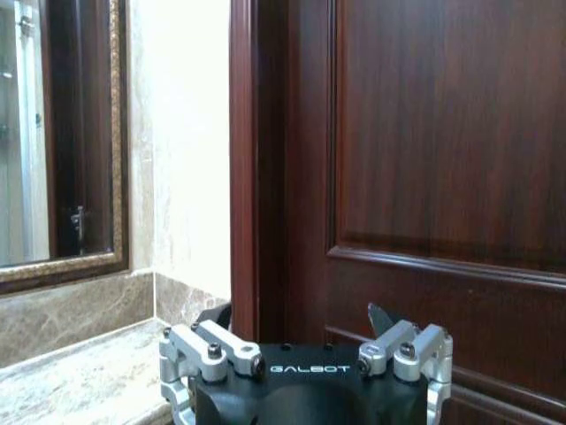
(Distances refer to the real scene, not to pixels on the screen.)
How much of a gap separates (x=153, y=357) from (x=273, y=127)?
0.508 m

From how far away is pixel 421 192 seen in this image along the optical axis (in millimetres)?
520

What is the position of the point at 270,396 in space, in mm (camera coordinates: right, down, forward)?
(-6, 52, 111)

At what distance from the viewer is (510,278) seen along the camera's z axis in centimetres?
44.1

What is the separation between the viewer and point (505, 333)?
0.448 m

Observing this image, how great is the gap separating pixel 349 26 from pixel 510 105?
12.32 inches

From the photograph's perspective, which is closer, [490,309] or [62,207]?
[490,309]

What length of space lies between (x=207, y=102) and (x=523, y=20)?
64.8 centimetres

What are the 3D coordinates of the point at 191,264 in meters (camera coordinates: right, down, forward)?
(-0.261, 0.100, 0.801)

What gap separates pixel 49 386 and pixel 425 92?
861 millimetres

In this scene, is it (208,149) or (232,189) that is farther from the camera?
(208,149)

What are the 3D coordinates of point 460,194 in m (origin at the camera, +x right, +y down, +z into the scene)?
(0.296, -0.028, 0.481)

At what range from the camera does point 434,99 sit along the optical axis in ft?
1.639

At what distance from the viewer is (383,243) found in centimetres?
56.6

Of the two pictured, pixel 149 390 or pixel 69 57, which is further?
pixel 69 57

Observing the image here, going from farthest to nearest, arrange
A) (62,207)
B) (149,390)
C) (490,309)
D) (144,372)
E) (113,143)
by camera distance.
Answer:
(62,207), (113,143), (144,372), (149,390), (490,309)

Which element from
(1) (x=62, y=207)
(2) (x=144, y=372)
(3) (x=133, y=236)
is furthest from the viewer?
(1) (x=62, y=207)

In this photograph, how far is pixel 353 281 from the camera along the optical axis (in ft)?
1.995

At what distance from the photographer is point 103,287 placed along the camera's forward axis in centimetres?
78.8

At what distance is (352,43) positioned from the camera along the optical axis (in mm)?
590

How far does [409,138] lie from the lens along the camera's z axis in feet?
1.737

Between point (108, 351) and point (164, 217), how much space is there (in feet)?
1.021

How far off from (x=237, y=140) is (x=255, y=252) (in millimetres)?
192
